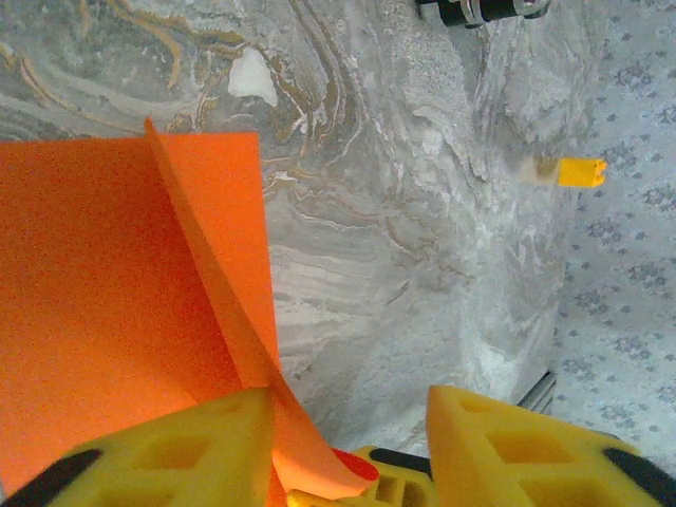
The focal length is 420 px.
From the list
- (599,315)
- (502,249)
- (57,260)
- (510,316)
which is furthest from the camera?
(599,315)

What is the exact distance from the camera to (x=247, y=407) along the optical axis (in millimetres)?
79

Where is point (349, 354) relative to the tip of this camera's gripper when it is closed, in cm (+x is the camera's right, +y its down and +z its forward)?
(0.2, 1.8, 12.7)

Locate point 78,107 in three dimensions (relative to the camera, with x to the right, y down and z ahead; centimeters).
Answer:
(-6.9, -3.8, 10.6)

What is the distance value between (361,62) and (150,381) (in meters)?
0.156

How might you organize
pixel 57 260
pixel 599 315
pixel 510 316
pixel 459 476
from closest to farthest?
1. pixel 459 476
2. pixel 57 260
3. pixel 510 316
4. pixel 599 315

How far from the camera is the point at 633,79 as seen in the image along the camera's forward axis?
0.595 metres

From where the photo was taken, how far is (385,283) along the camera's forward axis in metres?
0.235

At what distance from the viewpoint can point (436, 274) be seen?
28.4 centimetres

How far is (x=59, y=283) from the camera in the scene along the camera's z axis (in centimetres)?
10.6

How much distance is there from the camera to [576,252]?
0.664 meters

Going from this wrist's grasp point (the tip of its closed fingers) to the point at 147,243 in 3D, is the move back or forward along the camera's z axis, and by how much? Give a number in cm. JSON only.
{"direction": "forward", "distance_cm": 2.8}

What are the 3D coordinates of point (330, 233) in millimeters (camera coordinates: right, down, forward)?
(-6, -9, 192)

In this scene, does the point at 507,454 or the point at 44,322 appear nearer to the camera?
the point at 507,454

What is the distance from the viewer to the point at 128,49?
4.45 inches

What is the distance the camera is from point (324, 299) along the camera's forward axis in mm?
197

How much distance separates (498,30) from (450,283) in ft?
0.605

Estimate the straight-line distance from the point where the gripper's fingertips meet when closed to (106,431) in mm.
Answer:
77

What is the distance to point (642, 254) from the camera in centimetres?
60.9

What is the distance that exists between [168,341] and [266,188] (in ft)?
0.215

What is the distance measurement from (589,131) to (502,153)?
0.337 m

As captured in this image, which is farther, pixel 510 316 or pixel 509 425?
pixel 510 316

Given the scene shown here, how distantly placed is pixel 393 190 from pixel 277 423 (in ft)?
0.506

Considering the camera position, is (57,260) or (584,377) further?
(584,377)

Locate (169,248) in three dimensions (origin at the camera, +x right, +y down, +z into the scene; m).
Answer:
(-0.053, -0.002, 0.125)

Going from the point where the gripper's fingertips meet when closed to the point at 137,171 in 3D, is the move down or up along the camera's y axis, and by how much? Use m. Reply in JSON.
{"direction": "up", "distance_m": 0.058}

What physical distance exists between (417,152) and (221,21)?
0.135 metres
